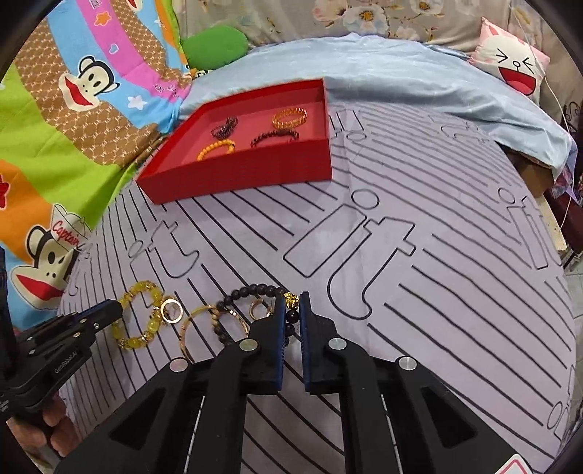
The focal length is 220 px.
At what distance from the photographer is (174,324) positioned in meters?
0.165

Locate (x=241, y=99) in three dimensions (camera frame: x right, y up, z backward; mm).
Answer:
(-95, 273, -353)

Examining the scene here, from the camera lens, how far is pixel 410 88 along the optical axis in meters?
0.331

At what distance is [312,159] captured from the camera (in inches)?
7.85

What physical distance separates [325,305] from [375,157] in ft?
0.573

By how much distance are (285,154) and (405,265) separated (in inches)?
5.51

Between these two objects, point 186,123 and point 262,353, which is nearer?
point 262,353

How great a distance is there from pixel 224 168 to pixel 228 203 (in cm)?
3.8

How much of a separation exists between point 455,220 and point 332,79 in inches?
14.98

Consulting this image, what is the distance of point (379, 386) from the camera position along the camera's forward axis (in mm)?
64

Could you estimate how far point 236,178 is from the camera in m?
0.225

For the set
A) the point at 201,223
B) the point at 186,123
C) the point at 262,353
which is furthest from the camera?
the point at 186,123

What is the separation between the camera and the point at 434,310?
0.423 feet

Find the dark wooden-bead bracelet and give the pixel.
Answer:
(255, 306)

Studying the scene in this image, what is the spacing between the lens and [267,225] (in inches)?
7.95

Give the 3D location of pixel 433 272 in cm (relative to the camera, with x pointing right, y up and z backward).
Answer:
(10.5, -2.0, -14.4)

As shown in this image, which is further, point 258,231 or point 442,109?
point 442,109

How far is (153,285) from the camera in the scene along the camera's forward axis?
7.50 inches
